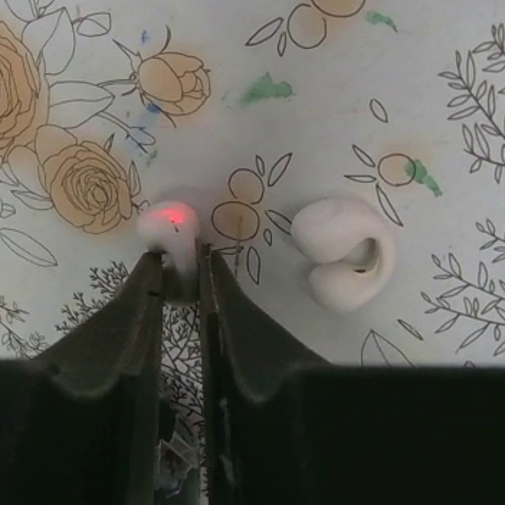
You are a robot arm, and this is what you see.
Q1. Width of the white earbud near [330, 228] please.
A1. about 2.0 cm

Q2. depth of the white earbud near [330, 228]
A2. about 13.9 cm

